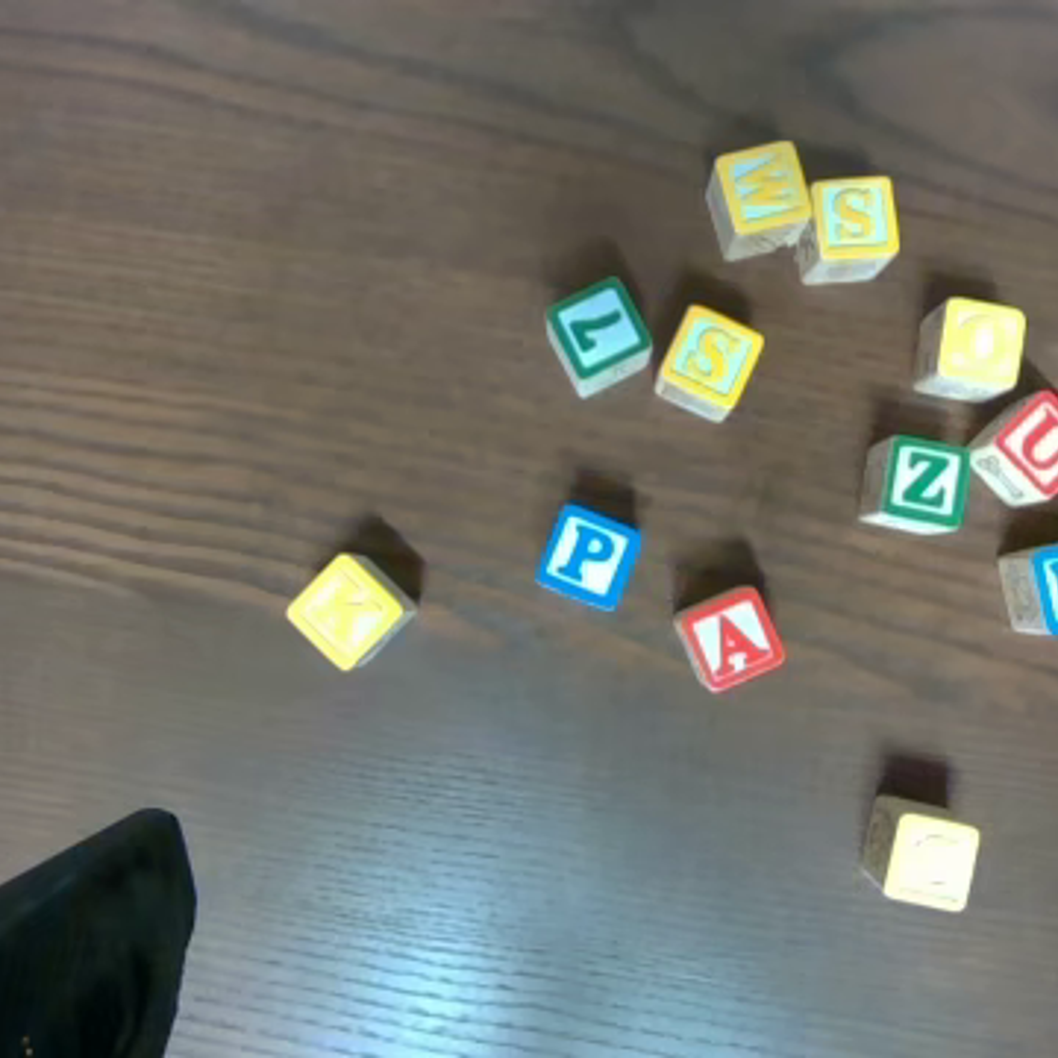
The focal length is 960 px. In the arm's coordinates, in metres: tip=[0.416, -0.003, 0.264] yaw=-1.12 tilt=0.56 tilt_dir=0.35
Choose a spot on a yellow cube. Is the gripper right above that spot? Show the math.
Yellow cube: pixel (712, 357)
Spot straight below the gripper: (577, 687)
Offset right in the picture ≈ 0.047 m
Offset up in the picture ≈ 0.120 m
Picture right, in the arm's axes = (cos(yaw), sin(yaw)) = (cos(-1.12), sin(-1.12)) = (0.436, -0.900)
Picture up, in the arm's axes = (-sin(yaw), cos(yaw)) = (0.900, 0.436)
Move = offset right · picture right + offset up · picture up = 0.047 · (0.436, -0.900) + 0.120 · (0.900, 0.436) = (0.128, 0.010) m
Goal = tip + move = (0.416, -0.003) + (0.128, 0.010) = (0.544, 0.007) m
Distance to move = √(0.128² + 0.010²) = 0.128 m
Lined up (within 0.02 m)? 0.128 ≥ 0.02, so no
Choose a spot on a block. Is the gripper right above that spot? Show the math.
Block: pixel (354, 606)
Spot straight below the gripper: (577, 687)
Offset right in the picture ≈ -0.078 m
Offset up in the picture ≈ 0.029 m
Picture right, in the arm's axes = (cos(yaw), sin(yaw)) = (cos(-1.12), sin(-1.12)) = (0.436, -0.900)
Picture up, in the arm's axes = (-sin(yaw), cos(yaw)) = (0.900, 0.436)
Move = offset right · picture right + offset up · picture up = -0.078 · (0.436, -0.900) + 0.029 · (0.900, 0.436) = (-0.008, 0.083) m
Goal = tip + move = (0.416, -0.003) + (-0.008, 0.083) = (0.408, 0.080) m
Distance to move = √((-0.008)² + 0.083²) = 0.083 m
Lined up (within 0.02 m)? 0.083 ≥ 0.02, so no
